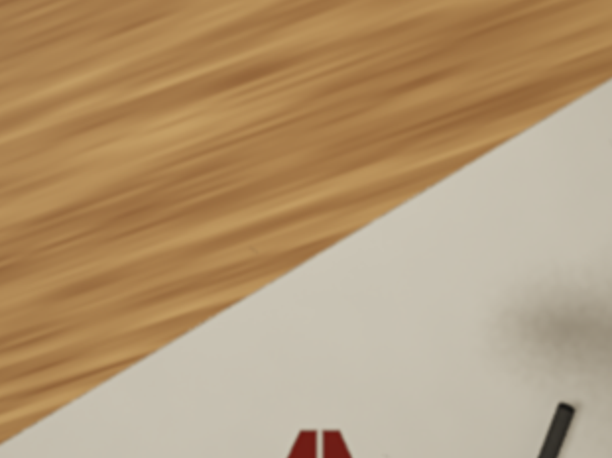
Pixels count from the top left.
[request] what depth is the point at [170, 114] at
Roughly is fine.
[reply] About 17 cm from the camera.
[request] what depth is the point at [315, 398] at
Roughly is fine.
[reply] About 19 cm from the camera.
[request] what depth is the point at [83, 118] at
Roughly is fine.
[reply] About 17 cm from the camera.
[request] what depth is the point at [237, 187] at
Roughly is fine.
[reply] About 17 cm from the camera.
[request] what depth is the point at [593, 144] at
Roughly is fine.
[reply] About 17 cm from the camera.
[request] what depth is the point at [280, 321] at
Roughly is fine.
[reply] About 18 cm from the camera.
